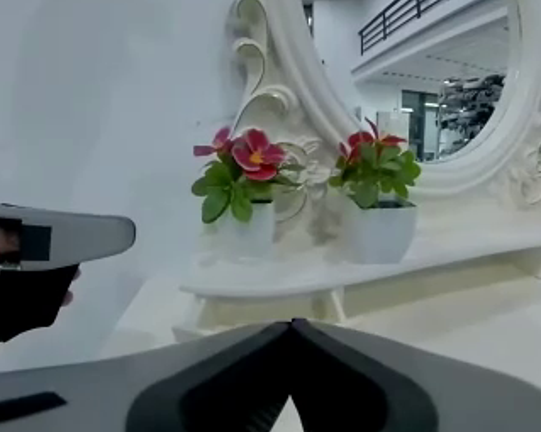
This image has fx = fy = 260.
From this vantage point, how far off is the shelf at (426, 256), in cm? It may not be in the frame, in which case answer 'not visible'.
26.7
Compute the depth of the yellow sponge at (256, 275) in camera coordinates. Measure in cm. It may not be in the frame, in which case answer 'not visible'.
not visible
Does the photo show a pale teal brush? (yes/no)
No.
